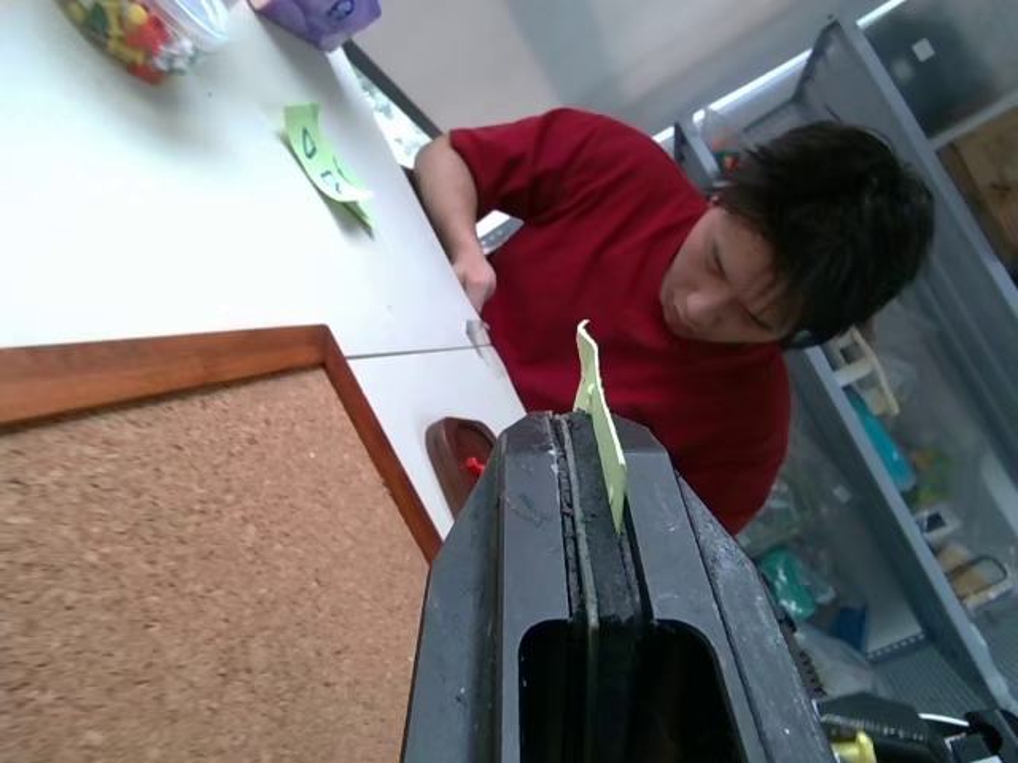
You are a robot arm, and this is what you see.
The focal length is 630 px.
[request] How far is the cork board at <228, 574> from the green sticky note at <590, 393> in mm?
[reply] Roughly 136mm.
